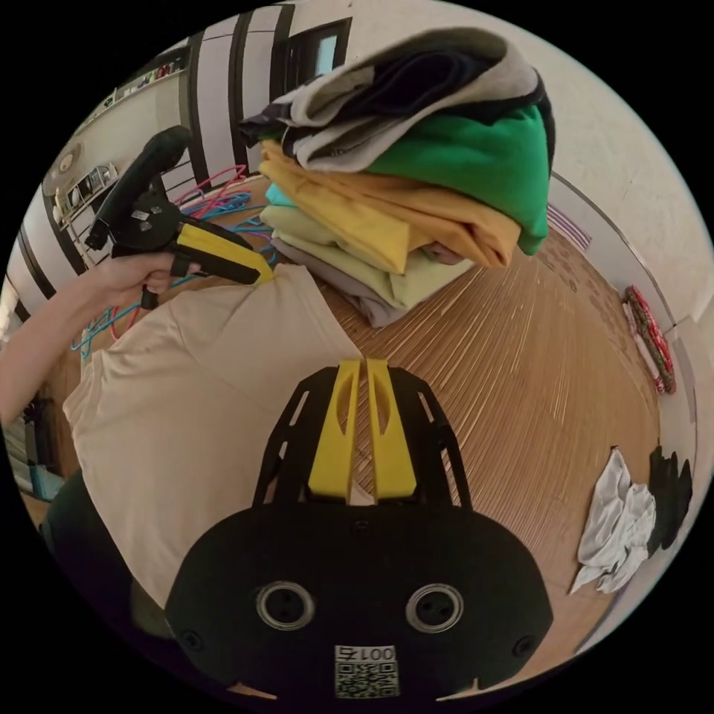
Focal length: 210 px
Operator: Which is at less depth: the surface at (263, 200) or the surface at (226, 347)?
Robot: surface at (226, 347)
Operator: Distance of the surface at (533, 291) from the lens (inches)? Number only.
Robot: 13.1
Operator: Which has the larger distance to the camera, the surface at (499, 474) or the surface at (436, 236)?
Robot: surface at (499, 474)
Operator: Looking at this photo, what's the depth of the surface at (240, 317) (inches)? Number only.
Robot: 7.9
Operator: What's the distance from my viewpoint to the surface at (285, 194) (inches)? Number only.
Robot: 6.6
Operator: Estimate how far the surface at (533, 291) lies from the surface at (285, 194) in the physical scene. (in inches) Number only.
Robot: 18.7
